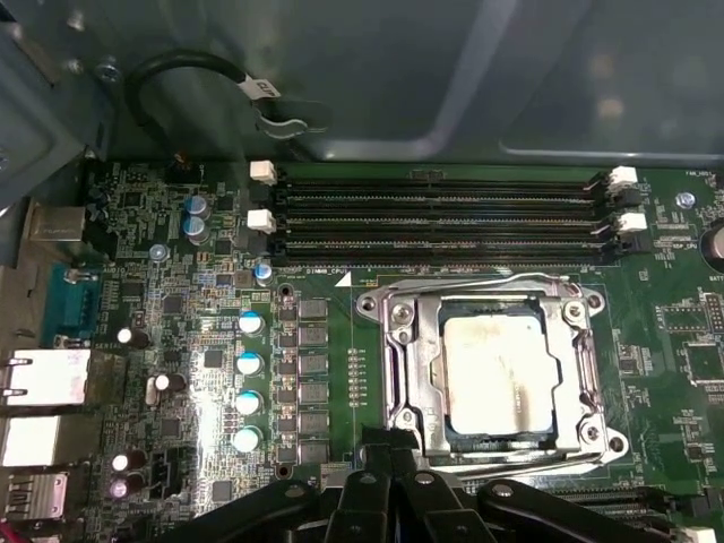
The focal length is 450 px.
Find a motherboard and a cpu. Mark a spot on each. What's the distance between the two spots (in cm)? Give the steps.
Motherboard: pixel (171, 328), depth ≈ 17.2 cm
Cpu: pixel (498, 375), depth ≈ 16.9 cm
Offset in the image plane ≈ 12.6 cm
Depth offset = 17.2 - 16.9 = 0.3 cm
Distance = √(offset in the image plane² + depth offset²) = √(12.6² + 0.3²) = 12.6 cm
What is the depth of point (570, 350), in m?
0.17
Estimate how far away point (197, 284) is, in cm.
17.7
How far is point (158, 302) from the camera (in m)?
0.17
